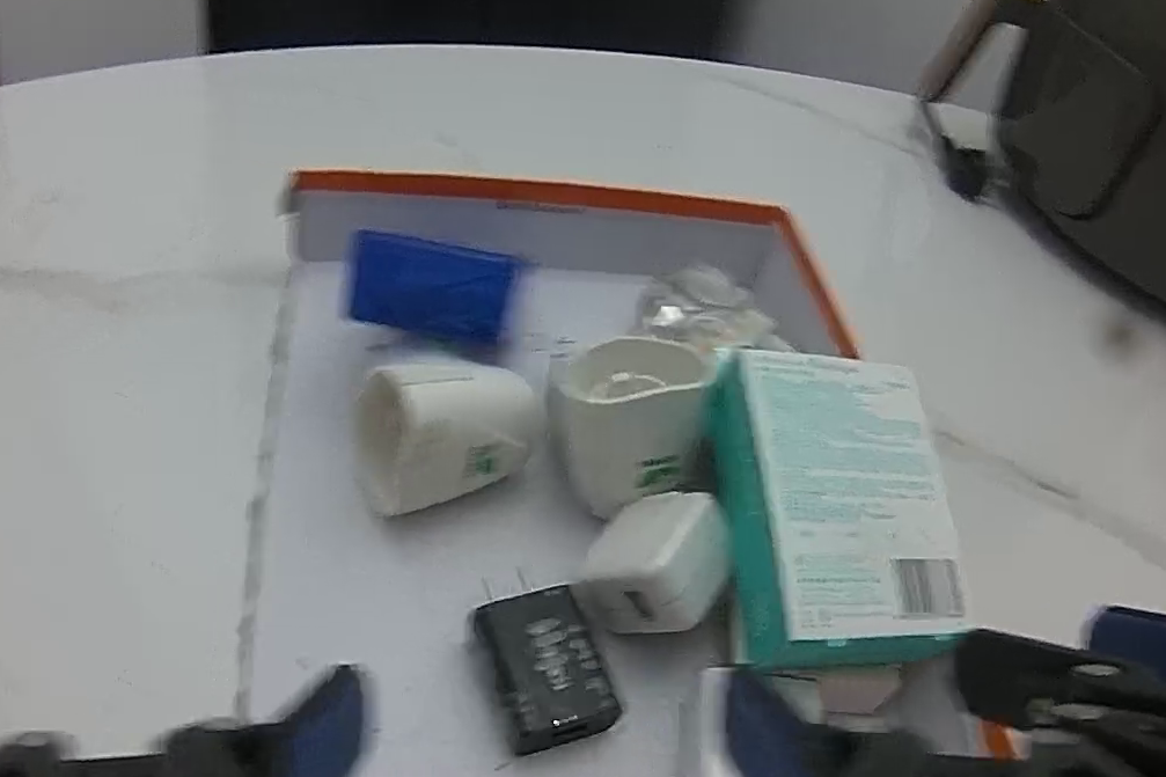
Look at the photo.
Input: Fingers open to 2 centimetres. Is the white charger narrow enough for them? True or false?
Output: False.
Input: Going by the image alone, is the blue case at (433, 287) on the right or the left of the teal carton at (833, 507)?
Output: Left.
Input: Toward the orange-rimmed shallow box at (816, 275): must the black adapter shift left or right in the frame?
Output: Right.
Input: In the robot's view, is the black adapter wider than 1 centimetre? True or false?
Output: True.
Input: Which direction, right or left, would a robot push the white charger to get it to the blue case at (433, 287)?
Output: Left.
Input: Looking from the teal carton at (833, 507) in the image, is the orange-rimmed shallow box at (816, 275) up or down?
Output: Up.
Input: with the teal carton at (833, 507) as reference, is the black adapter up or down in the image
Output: Down.
